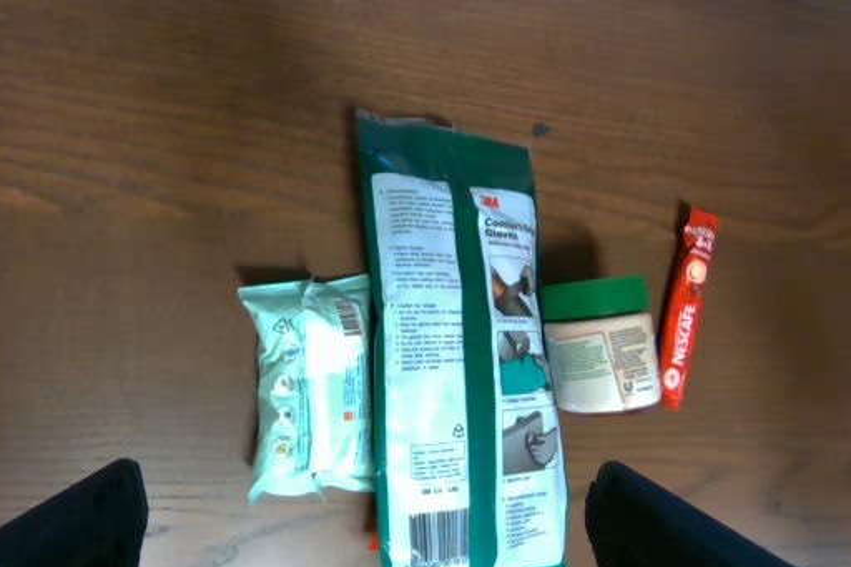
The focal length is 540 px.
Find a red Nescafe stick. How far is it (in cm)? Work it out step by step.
Position in the image: (700, 231)
Opposite edges: (663, 403), (704, 212)
Span in pixels = √((704 − 663)² + (403 − 212)²) = 195 px
Actual span ≈ 15.2 cm
Distance = focal length × actual span ÷ span in pixels = 540 × 15.2 ÷ 195 = 42.1 cm
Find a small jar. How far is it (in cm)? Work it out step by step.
Position in the image: (597, 316)
Opposite edges: (591, 280), (609, 411)
Span in pixels = √((609 − 591)² + (411 − 280)²) = 132 px
Actual span ≈ 8.0 cm
Distance = focal length × actual span ÷ span in pixels = 540 × 8.0 ÷ 132 = 32.7 cm
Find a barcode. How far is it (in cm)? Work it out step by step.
Position in the image: (437, 529)
Opposite edges: (438, 512), (440, 565)
Span in pixels = √((440 − 438)² + (565 − 512)²) = 53 px
Actual span ≈ 2.9 cm
Distance = focal length × actual span ÷ span in pixels = 540 × 2.9 ÷ 53 = 29.5 cm
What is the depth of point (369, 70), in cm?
35.7
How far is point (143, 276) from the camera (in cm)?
31.1
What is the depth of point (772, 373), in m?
0.436
